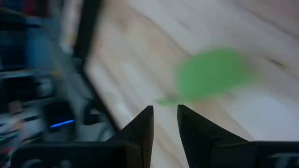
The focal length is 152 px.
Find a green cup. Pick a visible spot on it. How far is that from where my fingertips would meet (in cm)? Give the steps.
Where the fingertips would meet: at (165, 111), depth: about 11.0 cm
Green cup: at (212, 75), depth: about 19.0 cm
Ahead = object depth - fingertip depth = 19.0 - 11.0 = 8.0 cm
Right of the fingertips: about 6.8 cm
Down from the fingertips: about -3.2 cm
Total distance = sqrt(ahead^2 + right^2 + down^2) = sqrt(8.0^2 + 6.8^2 + (-3.2)^2) = 11.0 cm
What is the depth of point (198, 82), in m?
0.205
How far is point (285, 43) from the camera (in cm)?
13.9
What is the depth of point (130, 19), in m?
0.281
